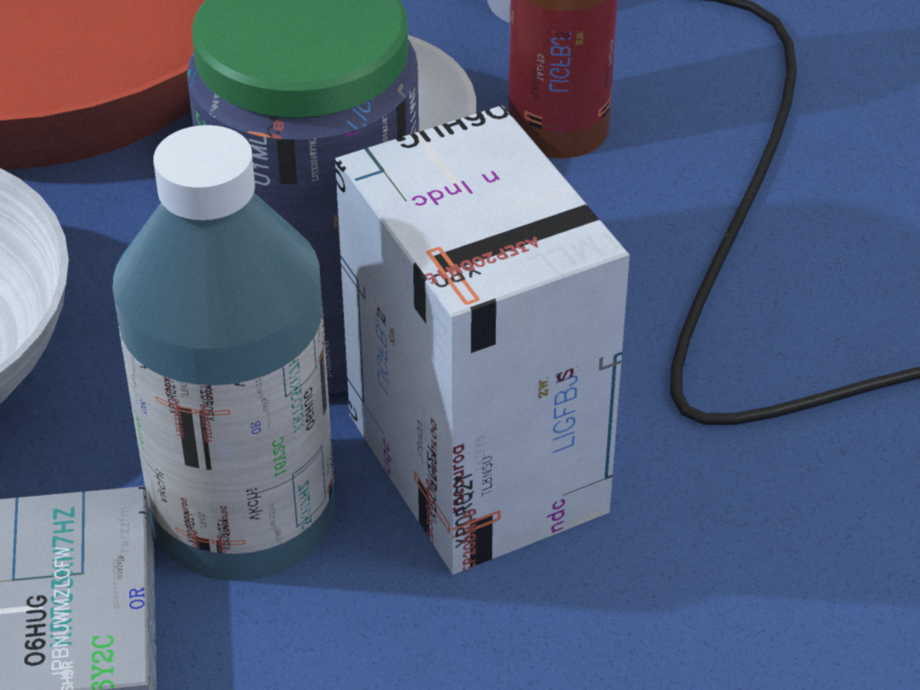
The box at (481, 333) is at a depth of 63.7 centimetres.
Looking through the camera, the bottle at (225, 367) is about 63.9 centimetres away.
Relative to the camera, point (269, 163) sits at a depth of 69.2 centimetres.
